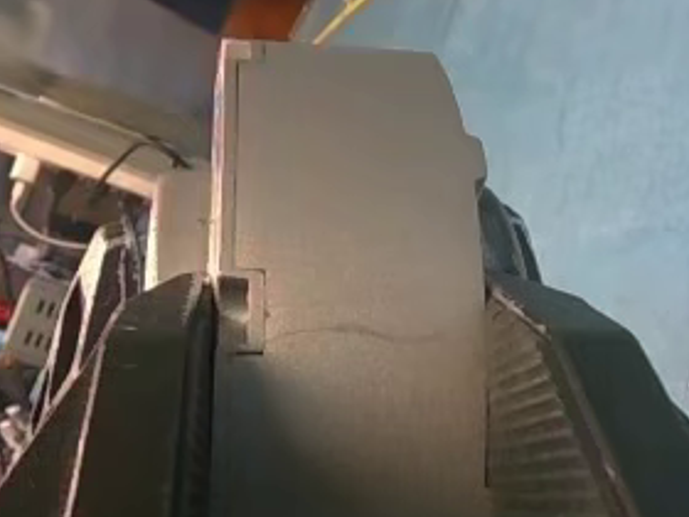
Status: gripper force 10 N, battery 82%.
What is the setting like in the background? It looks like a cluttered indoor workspace, with cables and other items on the left and a light blue surface on the right.
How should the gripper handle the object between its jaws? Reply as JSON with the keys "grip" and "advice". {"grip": "firm but gentle", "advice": "Keep the jaws pressed evenly on both sides and avoid squeezing hard enough to crack the casing."}
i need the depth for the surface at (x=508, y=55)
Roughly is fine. 48cm
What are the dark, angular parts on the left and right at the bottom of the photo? They are the jaws of the gripper.
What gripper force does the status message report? The reported gripper force is 10 N.
